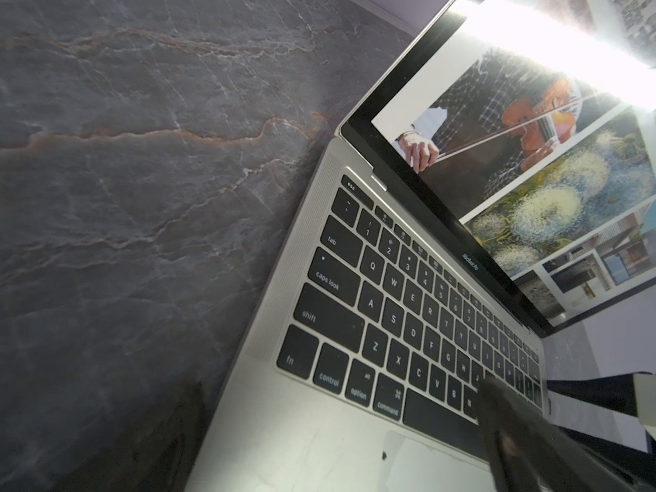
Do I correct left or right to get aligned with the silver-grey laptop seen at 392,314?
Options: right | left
right
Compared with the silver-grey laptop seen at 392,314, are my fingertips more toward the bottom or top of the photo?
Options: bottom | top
bottom
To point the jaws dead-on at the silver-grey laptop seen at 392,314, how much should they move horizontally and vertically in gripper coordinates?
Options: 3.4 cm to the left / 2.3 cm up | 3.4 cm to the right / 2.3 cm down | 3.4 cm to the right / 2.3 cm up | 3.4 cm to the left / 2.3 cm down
3.4 cm to the right / 2.3 cm down
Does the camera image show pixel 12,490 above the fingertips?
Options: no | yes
no
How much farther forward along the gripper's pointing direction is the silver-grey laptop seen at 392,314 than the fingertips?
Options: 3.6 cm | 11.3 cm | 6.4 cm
6.4 cm
